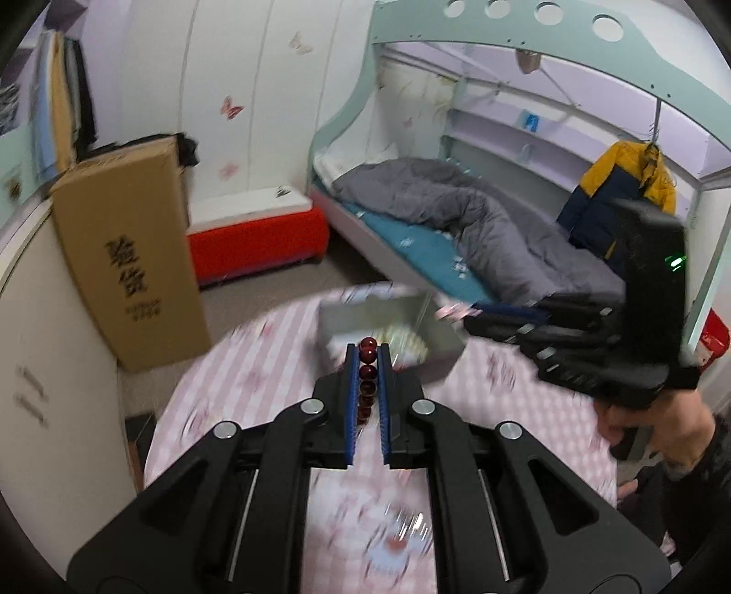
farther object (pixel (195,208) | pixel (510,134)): Pixel (510,134).
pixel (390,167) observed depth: 1.56m.
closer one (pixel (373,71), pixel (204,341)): Pixel (204,341).
